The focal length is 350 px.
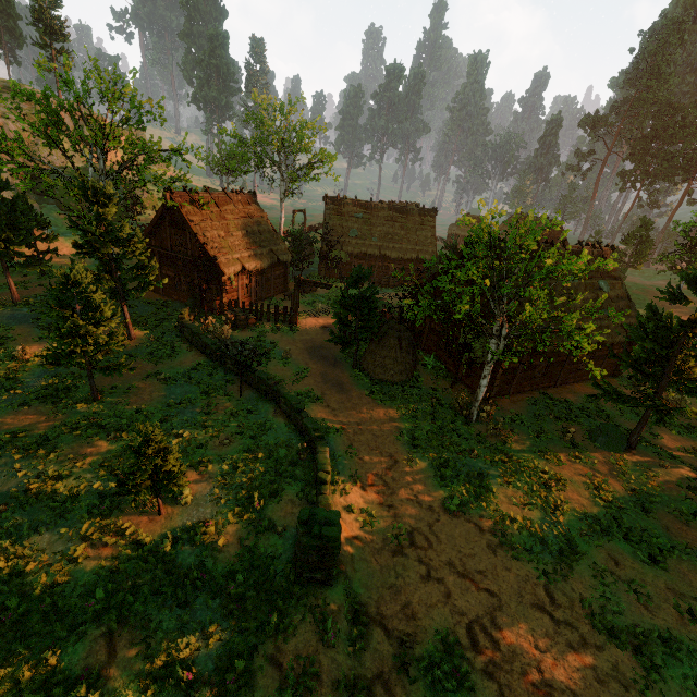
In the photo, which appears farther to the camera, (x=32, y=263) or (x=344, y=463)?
(x=32, y=263)

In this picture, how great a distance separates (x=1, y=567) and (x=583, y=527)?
18290 millimetres

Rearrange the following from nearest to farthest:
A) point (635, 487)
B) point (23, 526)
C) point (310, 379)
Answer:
point (23, 526)
point (635, 487)
point (310, 379)

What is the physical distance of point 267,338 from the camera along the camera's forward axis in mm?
23219

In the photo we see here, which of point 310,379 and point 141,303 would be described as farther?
point 141,303

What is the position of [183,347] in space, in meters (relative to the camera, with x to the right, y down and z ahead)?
(-9.82, -0.03, 20.75)

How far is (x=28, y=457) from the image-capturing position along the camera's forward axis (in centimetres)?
1276

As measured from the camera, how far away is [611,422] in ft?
61.8

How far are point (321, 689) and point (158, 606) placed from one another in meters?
4.61

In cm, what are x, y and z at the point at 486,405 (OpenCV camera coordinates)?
(696, 289, 1759)

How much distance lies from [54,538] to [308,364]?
44.0 feet

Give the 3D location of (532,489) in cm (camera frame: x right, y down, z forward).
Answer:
(745, 573, 1416)

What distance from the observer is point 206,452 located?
1412 centimetres

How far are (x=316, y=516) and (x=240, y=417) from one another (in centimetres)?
785

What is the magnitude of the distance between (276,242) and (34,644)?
86.7 ft

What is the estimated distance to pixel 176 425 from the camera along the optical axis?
15.3 m

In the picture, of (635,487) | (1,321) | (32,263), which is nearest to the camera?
(635,487)

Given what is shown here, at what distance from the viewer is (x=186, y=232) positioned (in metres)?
24.6

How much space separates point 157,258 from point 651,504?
3197 centimetres

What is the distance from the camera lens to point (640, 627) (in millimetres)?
9680

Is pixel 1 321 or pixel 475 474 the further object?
pixel 1 321

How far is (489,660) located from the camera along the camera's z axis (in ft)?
29.3

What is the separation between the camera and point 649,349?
15492mm
